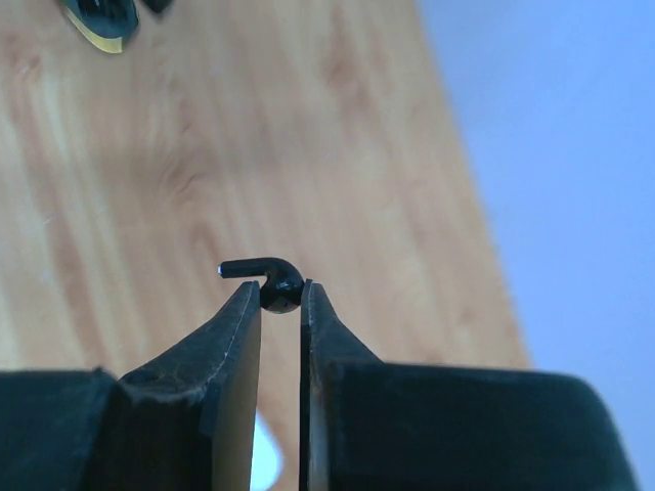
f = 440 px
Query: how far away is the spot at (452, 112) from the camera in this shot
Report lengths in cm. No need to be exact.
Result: 53
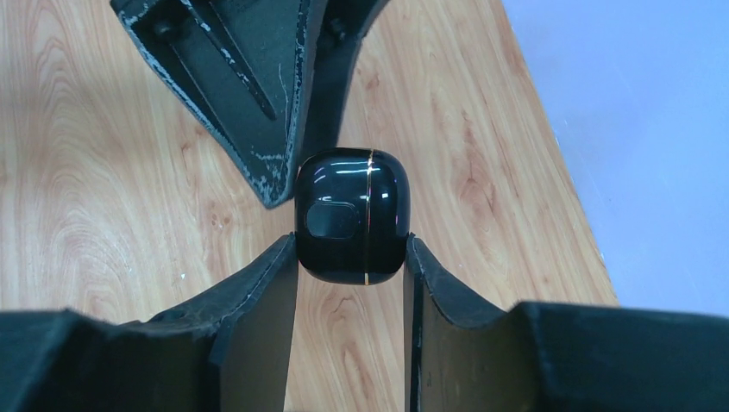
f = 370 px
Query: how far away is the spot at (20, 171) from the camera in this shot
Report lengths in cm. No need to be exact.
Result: 29
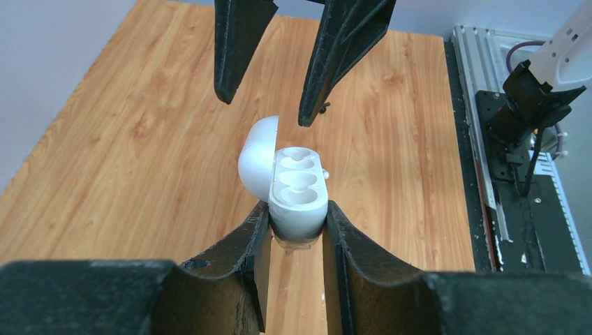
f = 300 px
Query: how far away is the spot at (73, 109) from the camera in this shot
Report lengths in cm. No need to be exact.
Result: 53
